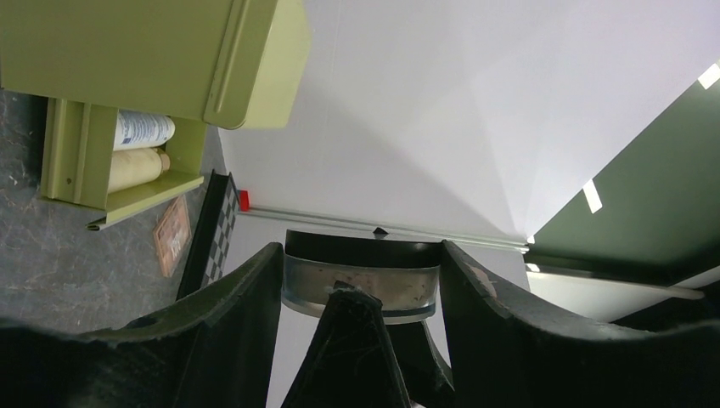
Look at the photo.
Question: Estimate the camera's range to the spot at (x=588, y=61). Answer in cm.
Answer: roughly 67.7 centimeters

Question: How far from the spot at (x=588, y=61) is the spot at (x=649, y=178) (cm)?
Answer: roughly 93.1 centimeters

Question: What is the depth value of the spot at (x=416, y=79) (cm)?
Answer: roughly 72.8 centimeters

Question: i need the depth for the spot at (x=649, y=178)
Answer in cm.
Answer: roughly 134.1 centimeters

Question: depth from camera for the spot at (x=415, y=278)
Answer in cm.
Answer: roughly 12.5 centimeters

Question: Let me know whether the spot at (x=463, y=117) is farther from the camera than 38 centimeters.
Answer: yes

